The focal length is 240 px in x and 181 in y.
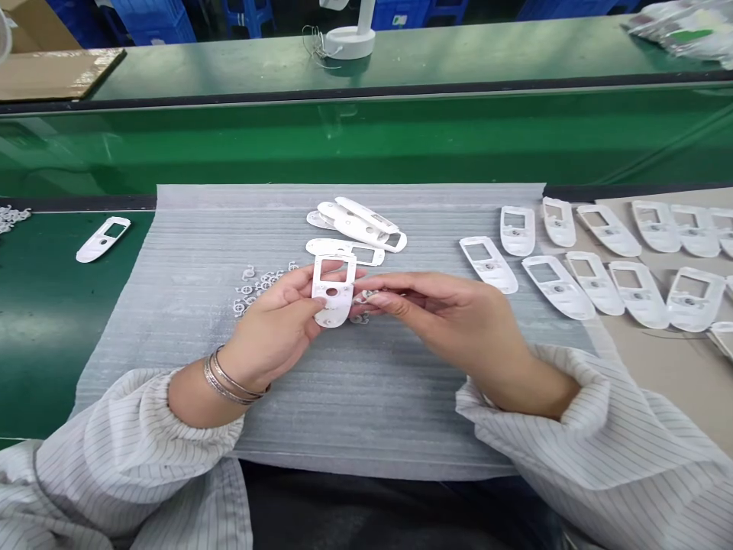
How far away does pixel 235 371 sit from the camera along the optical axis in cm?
14.7

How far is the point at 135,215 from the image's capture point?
258 mm

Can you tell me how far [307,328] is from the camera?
0.209 metres

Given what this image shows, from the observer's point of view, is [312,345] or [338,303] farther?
[312,345]

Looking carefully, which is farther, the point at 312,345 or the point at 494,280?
the point at 494,280

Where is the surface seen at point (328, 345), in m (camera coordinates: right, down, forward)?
(-0.042, 0.098, 0.250)

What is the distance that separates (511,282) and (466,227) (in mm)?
104

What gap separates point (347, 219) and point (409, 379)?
9.13 inches

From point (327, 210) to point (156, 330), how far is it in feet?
0.907

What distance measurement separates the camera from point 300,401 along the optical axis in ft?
0.725

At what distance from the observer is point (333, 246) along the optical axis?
297 mm

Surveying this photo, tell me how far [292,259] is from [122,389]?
22.2cm

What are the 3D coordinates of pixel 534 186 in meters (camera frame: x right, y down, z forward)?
(0.211, -0.156, 0.390)

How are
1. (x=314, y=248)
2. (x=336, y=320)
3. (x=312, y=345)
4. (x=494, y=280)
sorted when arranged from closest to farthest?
1. (x=336, y=320)
2. (x=312, y=345)
3. (x=314, y=248)
4. (x=494, y=280)

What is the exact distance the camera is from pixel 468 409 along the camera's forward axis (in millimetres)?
211

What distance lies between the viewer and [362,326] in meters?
0.268

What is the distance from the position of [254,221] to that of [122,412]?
0.923 feet

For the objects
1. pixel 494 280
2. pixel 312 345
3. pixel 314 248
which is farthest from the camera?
pixel 494 280

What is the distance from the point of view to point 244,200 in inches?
11.65

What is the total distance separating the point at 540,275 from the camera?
343mm

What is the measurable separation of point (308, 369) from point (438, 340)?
135 millimetres

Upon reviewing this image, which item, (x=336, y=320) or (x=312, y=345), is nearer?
(x=336, y=320)

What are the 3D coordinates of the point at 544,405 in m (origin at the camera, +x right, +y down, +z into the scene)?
(0.103, 0.107, 0.187)
